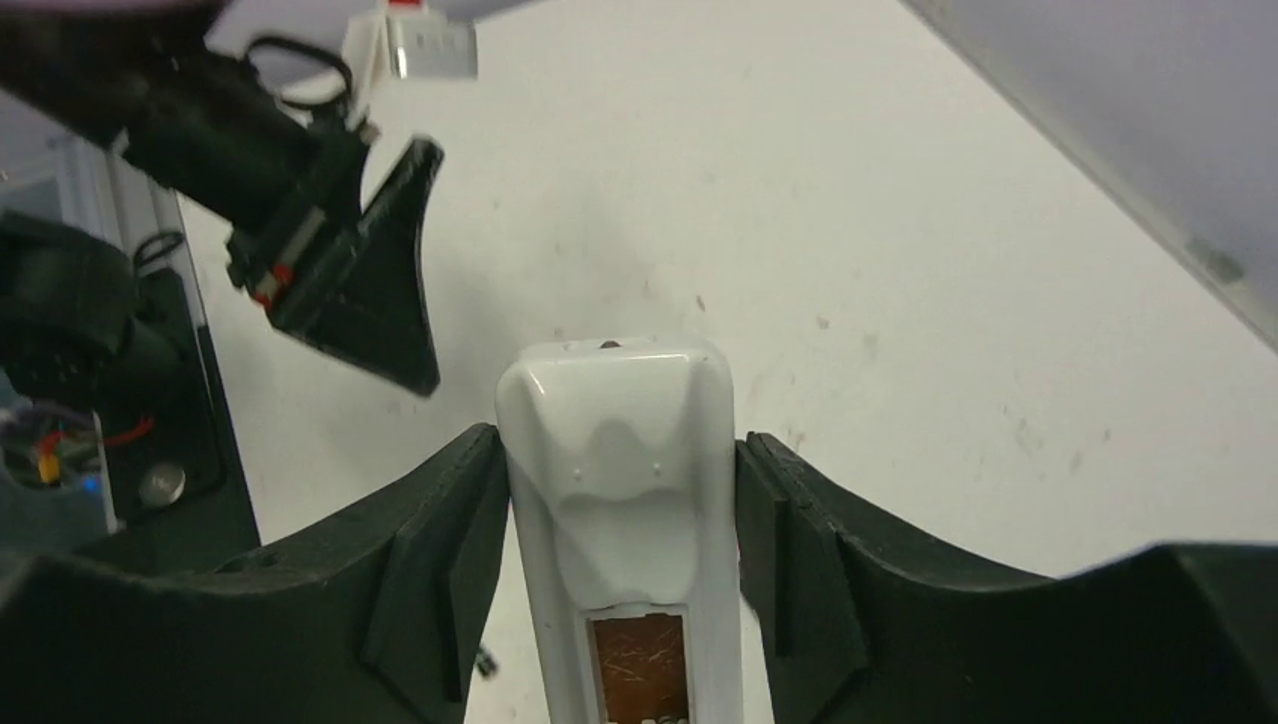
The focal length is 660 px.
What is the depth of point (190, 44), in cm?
24.0
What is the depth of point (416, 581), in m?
0.09
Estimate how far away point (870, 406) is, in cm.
45.9
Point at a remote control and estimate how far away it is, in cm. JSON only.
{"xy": [621, 528], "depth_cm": 13.4}
